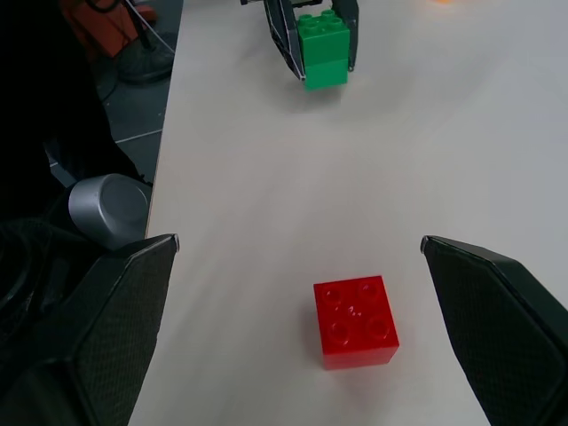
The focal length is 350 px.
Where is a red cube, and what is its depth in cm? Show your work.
Position in the image: (358, 333)
Edges: (320, 327), (393, 318)
Size in pixels = √((393 − 320)² + (327 − 318)²) = 74 px
Physical size ≈ 2.9 cm
Depth = focal length × physical size / size in pixels = 350 × 2.9 / 74 = 13.7 cm
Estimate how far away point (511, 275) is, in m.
0.069
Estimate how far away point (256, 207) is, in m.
0.226
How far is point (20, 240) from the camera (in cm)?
27.2
